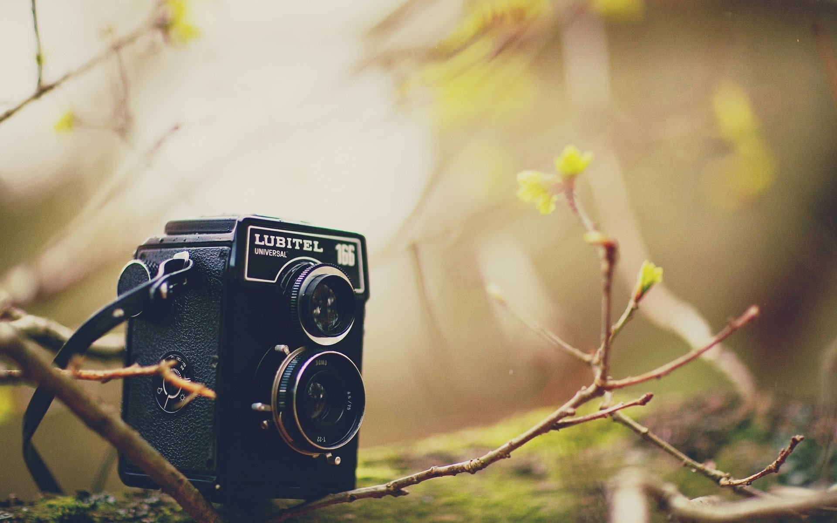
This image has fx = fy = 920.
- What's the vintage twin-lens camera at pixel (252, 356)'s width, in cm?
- About 10.0 cm, judging by the image.
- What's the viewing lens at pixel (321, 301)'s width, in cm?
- About 3.7 cm, judging by the image.
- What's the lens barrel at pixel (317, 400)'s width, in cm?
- About 4.5 cm, judging by the image.
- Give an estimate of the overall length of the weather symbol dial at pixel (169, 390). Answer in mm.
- My estimate is 26 mm.
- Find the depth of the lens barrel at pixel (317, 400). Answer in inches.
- The lens barrel at pixel (317, 400) sits about 15.9 in away.
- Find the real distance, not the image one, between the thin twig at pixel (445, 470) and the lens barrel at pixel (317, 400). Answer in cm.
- roughly 7.6 cm
